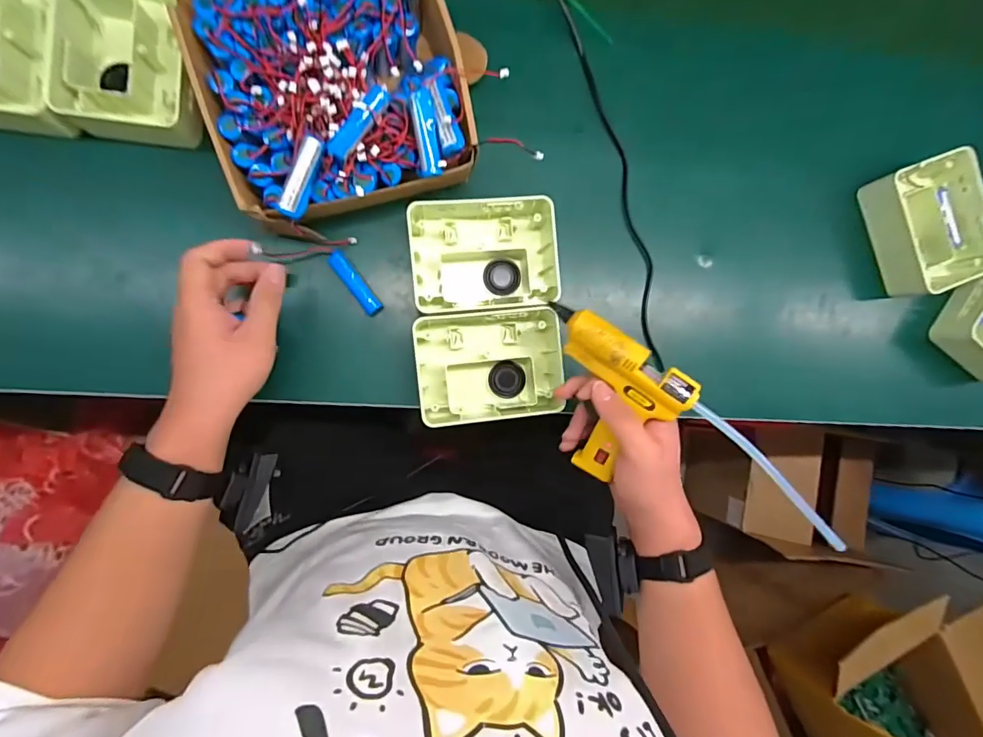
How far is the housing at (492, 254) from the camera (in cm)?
47.7
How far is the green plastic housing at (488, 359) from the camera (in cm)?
48.5
